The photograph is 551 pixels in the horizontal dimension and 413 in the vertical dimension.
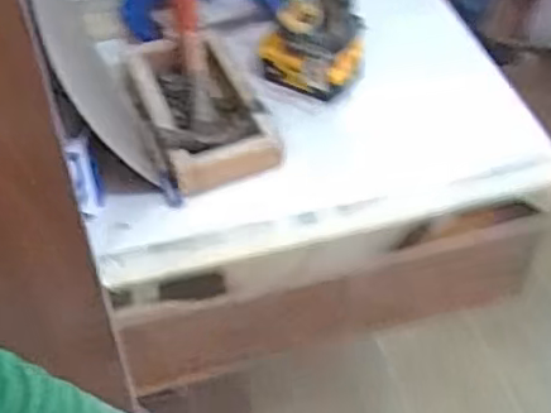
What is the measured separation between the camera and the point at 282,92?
37.11 inches

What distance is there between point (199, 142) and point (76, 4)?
0.996 feet

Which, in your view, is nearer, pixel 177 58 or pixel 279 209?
pixel 279 209

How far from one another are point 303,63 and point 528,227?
31.9cm

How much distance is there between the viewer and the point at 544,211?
91.1 centimetres

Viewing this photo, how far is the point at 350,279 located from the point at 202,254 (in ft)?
0.611

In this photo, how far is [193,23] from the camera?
983 millimetres

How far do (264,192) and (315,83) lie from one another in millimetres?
153

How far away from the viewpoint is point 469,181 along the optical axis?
87.2cm

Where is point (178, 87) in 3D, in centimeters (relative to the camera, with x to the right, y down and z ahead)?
(-11.4, -14.0, 92.7)

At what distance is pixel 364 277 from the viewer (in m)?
0.892

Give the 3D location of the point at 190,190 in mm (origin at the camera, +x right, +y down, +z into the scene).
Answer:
(-90, -18, 833)

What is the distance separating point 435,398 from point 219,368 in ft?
3.211

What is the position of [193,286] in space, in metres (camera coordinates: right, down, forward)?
(-0.081, 0.078, 0.790)

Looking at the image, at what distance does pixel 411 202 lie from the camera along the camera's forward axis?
0.834 m

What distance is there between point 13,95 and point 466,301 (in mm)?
655

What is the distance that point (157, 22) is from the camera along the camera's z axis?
3.272 feet

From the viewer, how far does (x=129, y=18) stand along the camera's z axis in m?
1.003

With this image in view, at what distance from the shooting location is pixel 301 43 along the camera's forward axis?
0.906m
